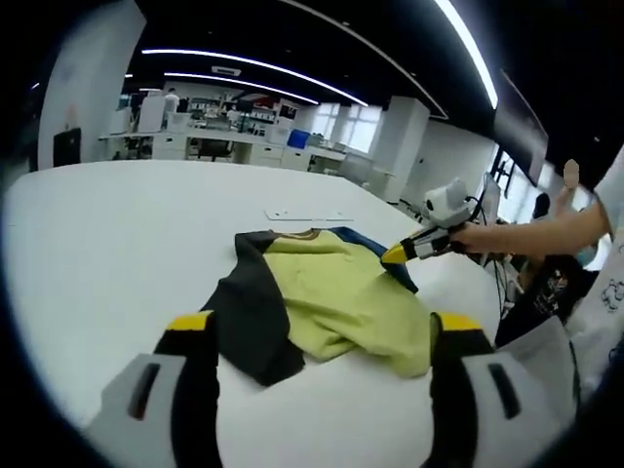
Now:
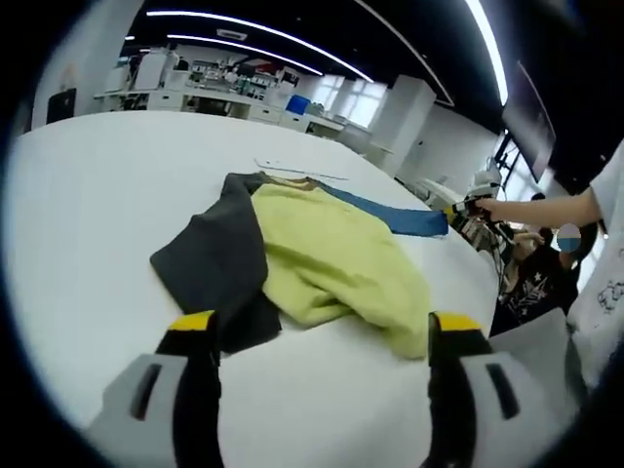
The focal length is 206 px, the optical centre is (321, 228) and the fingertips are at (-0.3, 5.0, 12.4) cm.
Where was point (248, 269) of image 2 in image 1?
[274, 324]
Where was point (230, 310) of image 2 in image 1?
[264, 355]
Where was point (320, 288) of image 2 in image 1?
[331, 330]
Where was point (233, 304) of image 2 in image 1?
[266, 351]
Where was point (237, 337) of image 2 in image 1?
[271, 374]
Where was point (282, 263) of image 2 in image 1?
[299, 313]
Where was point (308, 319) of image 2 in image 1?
[324, 354]
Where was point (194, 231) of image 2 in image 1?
[223, 295]
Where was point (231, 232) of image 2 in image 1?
[256, 295]
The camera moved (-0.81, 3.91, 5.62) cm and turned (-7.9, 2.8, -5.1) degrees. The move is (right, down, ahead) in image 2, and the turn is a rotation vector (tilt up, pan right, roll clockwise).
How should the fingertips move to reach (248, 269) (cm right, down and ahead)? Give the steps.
In image 1: (274, 324)
Lens distortion: too large to triangulate
Depth ~ 19.7 cm
Right of the camera ~ -7.4 cm
Down from the camera ~ 4.2 cm
Offset = (right, down, depth) - fingertips = (-7.4, 4.2, 19.7) - (-0.3, 5.0, 12.4) = (-7.1, -0.8, 7.3) cm
Between the fingers? no
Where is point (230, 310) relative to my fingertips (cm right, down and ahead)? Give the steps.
In image 1: (264, 355)
Lens distortion: too large to triangulate
Depth ~ 15.7 cm
Right of the camera ~ -7.9 cm
Down from the camera ~ 7.2 cm
Offset = (right, down, depth) - fingertips = (-7.9, 7.2, 15.7) - (-0.3, 5.0, 12.4) = (-7.6, 2.2, 3.3) cm
Between the fingers? no
